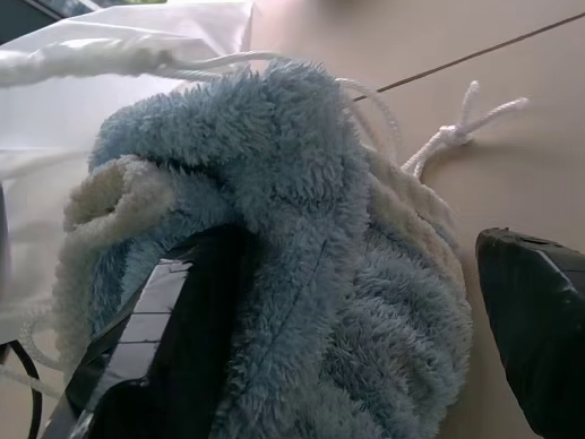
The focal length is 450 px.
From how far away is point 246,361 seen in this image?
0.08 meters

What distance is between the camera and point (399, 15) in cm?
25.9

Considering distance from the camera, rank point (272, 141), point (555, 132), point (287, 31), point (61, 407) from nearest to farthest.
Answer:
point (61, 407), point (272, 141), point (555, 132), point (287, 31)

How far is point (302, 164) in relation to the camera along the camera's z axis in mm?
84

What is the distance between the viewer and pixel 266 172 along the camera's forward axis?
8.7 cm

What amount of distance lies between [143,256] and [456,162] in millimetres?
140

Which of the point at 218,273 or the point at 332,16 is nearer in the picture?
the point at 218,273

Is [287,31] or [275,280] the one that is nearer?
[275,280]

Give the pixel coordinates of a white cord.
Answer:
[457,128]

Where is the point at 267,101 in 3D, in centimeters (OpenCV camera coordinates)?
(-0.4, -2.2, 8.2)

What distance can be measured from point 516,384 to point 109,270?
0.265 feet

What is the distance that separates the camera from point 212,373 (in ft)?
0.24

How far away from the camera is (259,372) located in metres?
0.08

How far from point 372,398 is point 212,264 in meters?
0.04

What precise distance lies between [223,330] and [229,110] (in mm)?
40

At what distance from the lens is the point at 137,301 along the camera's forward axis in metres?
0.07

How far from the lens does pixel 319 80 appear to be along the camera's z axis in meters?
0.08

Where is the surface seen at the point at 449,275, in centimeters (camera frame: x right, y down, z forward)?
(4.1, 1.4, 11.4)

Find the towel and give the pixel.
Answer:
(317, 303)
